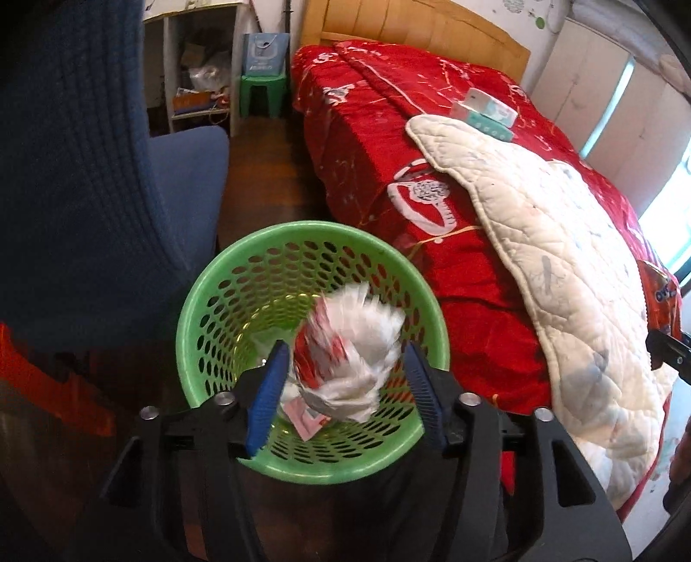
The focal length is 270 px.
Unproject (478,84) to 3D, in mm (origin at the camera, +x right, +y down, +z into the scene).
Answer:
(796, -1184, 1149)

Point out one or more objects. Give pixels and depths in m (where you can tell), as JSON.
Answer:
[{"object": "green mesh wastebasket", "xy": [216, 277]}, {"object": "crumpled red-and-white paper wad", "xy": [350, 346], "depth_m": 0.132}, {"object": "dark blue chair", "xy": [87, 173]}, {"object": "small pink scrap", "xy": [305, 422]}]

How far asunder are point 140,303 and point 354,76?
37.22 inches

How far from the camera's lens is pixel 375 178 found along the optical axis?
451 millimetres

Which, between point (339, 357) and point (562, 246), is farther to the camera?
point (562, 246)

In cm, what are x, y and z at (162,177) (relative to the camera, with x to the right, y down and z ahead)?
(-29.1, -16.0, 32.3)

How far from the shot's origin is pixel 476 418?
62 millimetres

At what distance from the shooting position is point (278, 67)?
112.4 cm

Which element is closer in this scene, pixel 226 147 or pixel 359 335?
pixel 359 335

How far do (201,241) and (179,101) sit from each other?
1.277 metres

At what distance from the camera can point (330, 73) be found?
78.7 cm

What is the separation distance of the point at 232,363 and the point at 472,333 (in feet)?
1.028

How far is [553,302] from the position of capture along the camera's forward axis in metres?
0.227

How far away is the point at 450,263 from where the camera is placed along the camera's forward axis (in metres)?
0.324

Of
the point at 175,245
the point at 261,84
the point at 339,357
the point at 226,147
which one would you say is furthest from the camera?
the point at 261,84

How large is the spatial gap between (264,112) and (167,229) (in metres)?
1.589

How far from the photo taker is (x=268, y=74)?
3.739 feet

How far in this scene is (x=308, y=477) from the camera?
169mm
